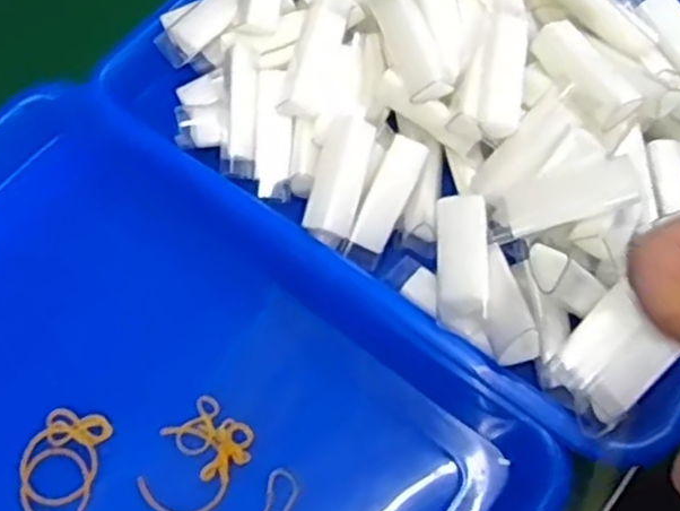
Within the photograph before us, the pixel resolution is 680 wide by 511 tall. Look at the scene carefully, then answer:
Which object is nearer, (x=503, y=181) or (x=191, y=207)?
(x=503, y=181)

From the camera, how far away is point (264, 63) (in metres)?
0.40

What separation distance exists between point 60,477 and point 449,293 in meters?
0.19

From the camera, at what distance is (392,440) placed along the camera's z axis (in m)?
0.36

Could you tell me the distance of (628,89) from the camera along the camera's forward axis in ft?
1.15

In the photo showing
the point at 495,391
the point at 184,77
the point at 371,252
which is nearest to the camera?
the point at 495,391

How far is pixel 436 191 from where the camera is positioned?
376mm

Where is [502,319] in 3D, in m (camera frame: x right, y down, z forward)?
(0.067, 0.026, 0.334)

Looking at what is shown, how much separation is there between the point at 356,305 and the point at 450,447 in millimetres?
74

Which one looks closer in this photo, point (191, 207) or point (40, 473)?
point (40, 473)

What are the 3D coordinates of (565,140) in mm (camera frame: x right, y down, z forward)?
(99, -50, 350)

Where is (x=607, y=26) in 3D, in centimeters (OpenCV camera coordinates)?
(12.7, -10.9, 37.8)

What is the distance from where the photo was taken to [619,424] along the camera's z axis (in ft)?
1.05

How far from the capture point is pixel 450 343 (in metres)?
0.35

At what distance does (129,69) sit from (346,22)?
118 mm

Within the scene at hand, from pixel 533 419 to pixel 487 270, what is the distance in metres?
0.06

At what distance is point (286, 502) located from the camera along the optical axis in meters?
0.35

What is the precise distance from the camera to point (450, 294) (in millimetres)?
345

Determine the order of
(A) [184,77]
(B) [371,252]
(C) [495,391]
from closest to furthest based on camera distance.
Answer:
(C) [495,391] < (B) [371,252] < (A) [184,77]

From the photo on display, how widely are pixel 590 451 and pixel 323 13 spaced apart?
0.757 ft

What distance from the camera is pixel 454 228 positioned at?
360 mm

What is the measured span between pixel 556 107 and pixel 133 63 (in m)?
0.22

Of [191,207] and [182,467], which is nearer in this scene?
[182,467]
